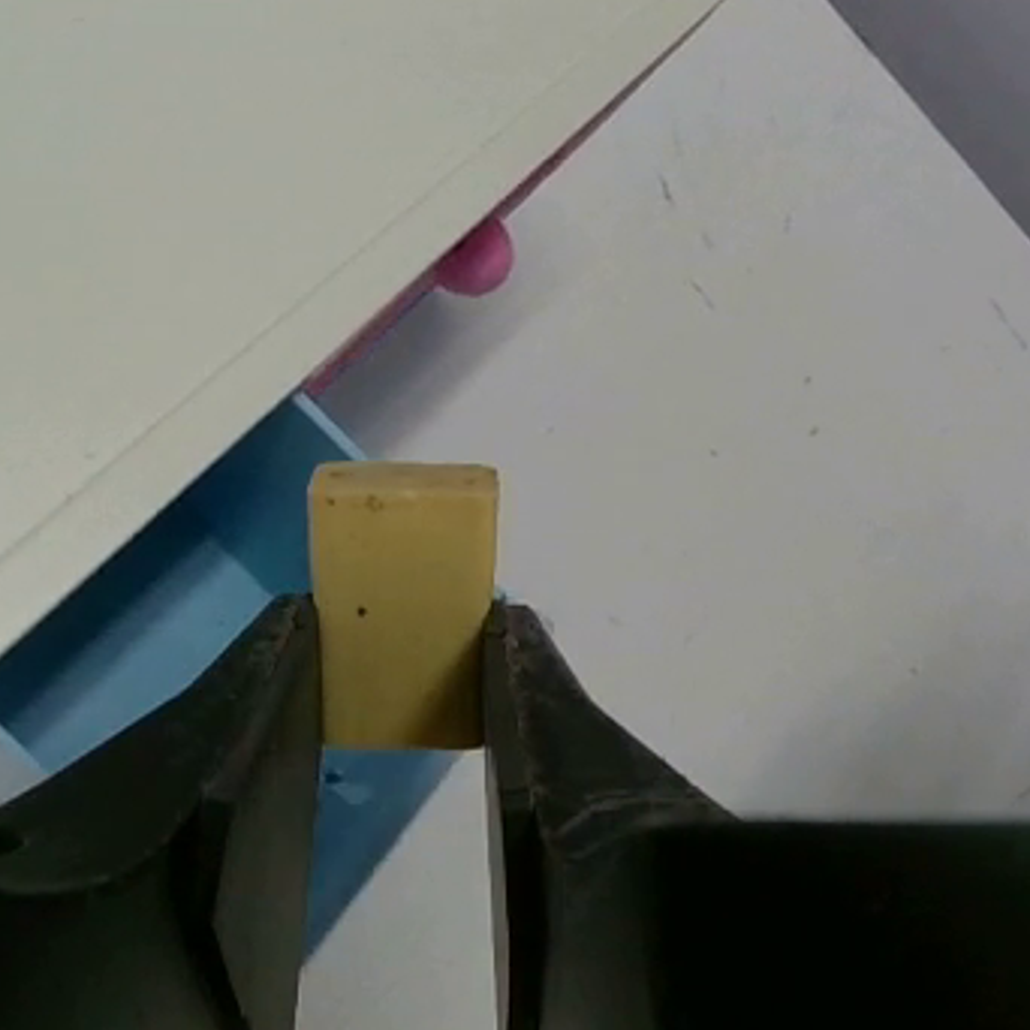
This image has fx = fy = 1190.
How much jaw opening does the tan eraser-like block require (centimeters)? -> 2.0
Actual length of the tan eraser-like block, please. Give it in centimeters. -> 3.4
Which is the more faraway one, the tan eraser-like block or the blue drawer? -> blue drawer
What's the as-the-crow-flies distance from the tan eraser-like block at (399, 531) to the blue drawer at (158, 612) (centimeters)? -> 12.3
